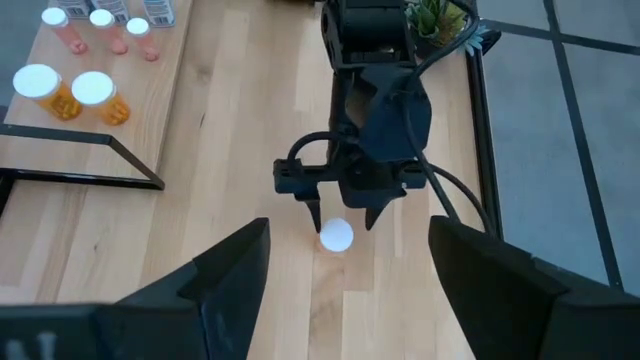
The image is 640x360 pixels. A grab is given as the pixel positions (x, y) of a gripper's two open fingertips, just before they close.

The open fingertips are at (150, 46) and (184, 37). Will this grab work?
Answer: No

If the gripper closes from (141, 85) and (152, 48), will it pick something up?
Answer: No

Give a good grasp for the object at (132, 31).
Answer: [[127, 46], [161, 36]]

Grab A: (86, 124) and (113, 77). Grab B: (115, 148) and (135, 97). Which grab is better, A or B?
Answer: A

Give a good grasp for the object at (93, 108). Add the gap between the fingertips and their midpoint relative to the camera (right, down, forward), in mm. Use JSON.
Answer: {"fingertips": [[79, 114], [127, 87]], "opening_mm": 67, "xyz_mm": [-281, -100, 417]}

